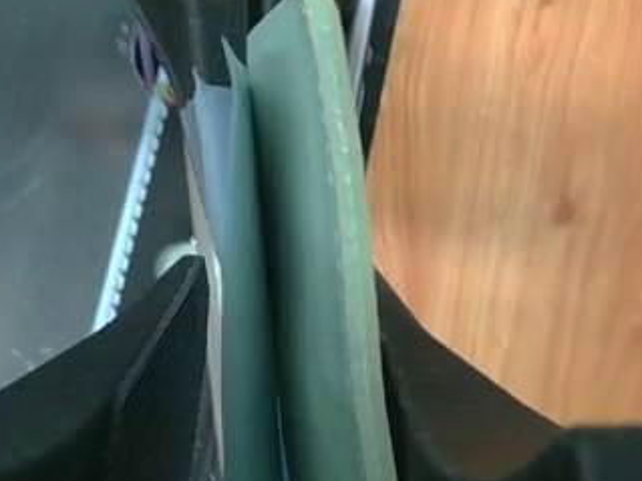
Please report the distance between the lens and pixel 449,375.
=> 3.7 in
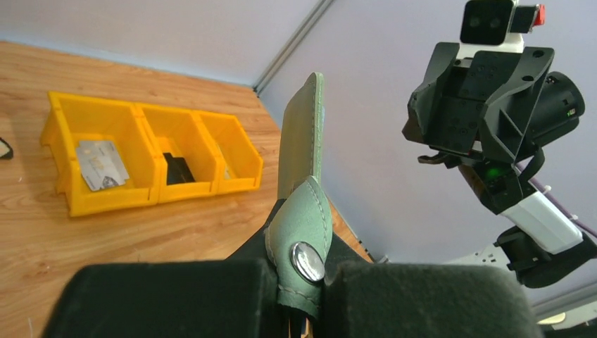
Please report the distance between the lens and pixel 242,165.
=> 27.4 in
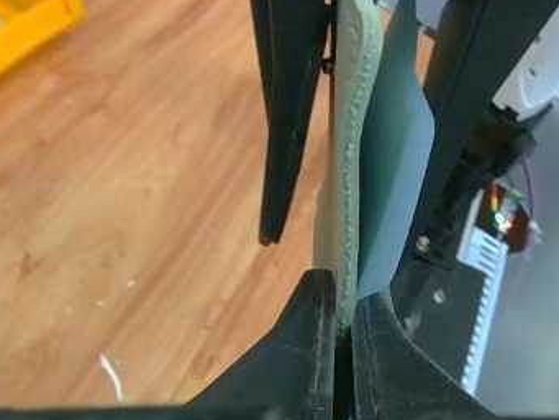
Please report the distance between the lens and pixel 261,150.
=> 25.3 in
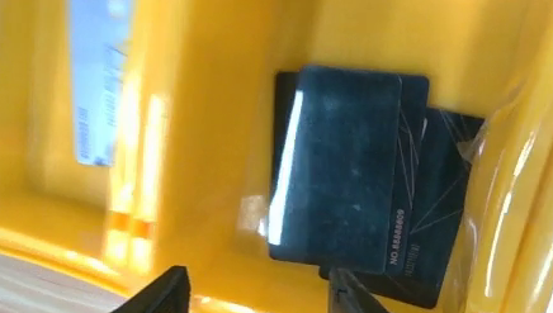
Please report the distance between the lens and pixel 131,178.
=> 7.2 in
